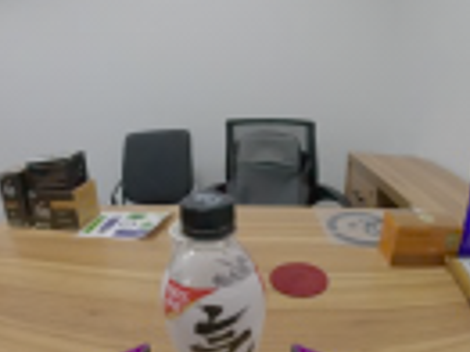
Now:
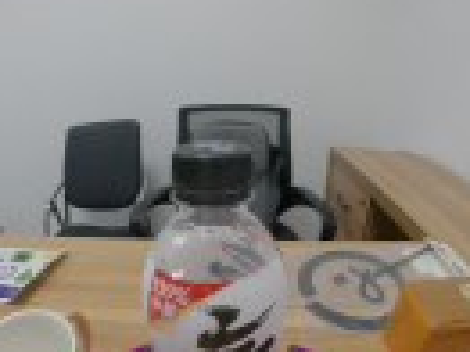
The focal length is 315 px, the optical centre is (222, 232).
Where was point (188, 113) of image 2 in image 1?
[233, 125]
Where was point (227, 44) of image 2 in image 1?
[262, 67]
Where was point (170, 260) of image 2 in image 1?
moved
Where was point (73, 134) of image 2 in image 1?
[130, 140]
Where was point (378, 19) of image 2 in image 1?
[388, 42]
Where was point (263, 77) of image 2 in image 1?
[292, 95]
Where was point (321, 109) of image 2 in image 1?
[340, 122]
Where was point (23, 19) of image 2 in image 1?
[76, 35]
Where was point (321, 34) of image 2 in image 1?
[339, 57]
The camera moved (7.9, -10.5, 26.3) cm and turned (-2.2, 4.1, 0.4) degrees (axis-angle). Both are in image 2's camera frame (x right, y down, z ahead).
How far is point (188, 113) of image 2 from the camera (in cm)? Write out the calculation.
In image 1: (233, 125)
Lens distortion: too large to triangulate
Estimated depth: about 113.2 cm
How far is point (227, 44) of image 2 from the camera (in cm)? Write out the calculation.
In image 1: (262, 67)
Lens distortion: too large to triangulate
Estimated depth: about 127.9 cm
